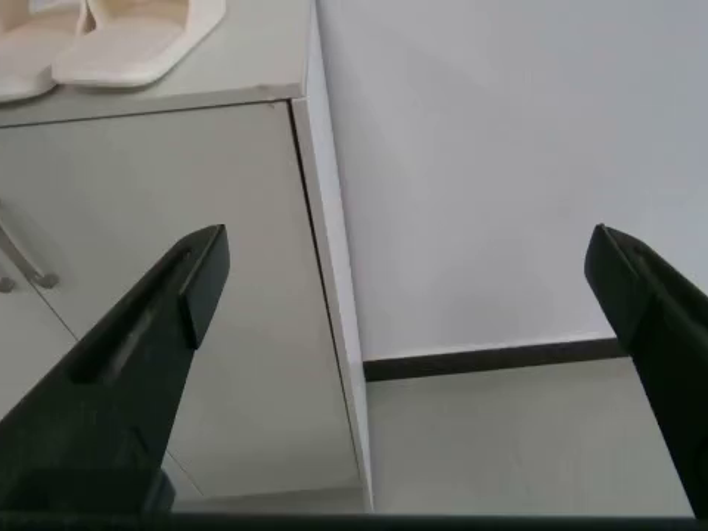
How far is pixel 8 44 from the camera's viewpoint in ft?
1.345

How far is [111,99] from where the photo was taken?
1.247 ft

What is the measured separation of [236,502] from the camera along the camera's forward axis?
0.924 metres

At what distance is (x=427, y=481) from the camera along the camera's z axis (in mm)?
1021

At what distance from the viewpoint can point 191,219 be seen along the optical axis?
1.527 feet

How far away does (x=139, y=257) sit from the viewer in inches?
19.41

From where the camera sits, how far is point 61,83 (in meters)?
0.395

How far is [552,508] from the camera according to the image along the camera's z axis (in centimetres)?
95.6

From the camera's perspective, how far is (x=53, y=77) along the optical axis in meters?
0.362
